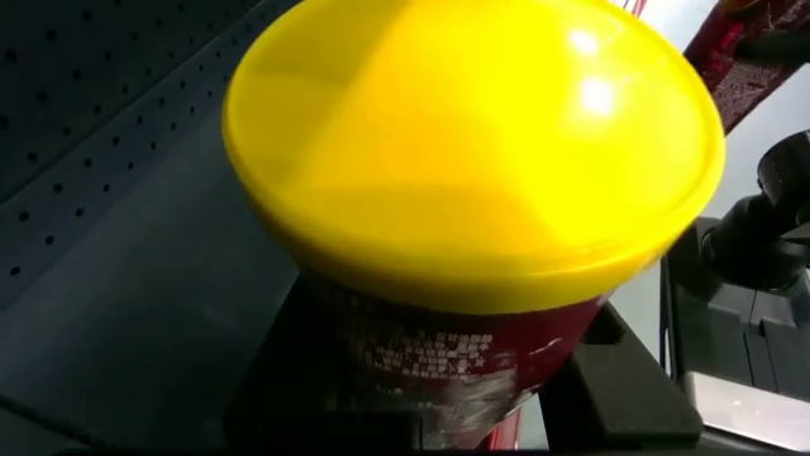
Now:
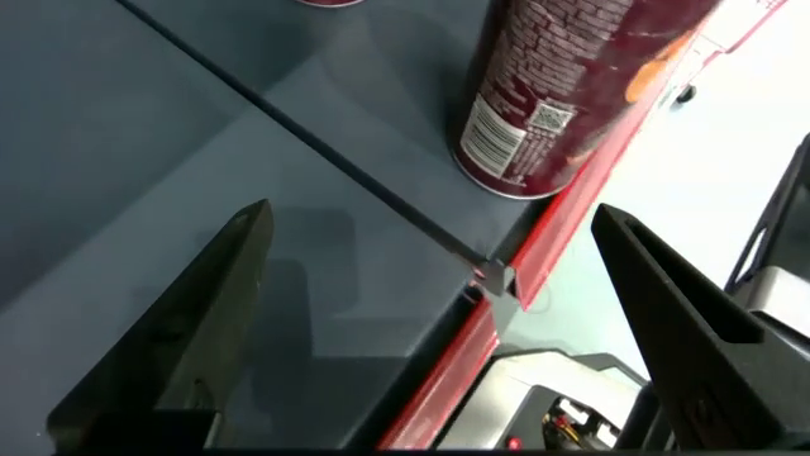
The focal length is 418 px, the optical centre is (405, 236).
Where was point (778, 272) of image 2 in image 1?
[694, 376]
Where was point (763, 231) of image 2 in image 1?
[667, 331]
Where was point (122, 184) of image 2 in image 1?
out of view
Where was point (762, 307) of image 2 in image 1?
[696, 420]
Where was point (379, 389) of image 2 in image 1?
out of view
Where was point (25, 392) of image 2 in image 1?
out of view
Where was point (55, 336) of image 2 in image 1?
out of view
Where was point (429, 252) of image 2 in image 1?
out of view
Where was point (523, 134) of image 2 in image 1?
out of view
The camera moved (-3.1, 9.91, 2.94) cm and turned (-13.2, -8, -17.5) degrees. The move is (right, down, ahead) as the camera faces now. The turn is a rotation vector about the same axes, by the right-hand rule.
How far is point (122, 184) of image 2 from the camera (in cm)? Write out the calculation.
Match in image 1: out of view, so can't triangulate
Estimated depth ≈ 18.7 cm
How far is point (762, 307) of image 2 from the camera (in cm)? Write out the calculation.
Match in image 1: (696, 420)
Lens distortion: small
With the camera's turn undone = (696, 420) rotated by (13.2, 8, 17.5) degrees = (699, 413)
Shift in y = 413 - 307 = 106 px
Pixels from centre = 413 - 236 = 177 px
Depth = (focal length × move down - pixels from centre × move ahead) / shift = (418 × 9.91 - 177 × 2.94) / 106 = (4142.38 - 520.38) / 106 = 3622 / 106 = 34.2 cm
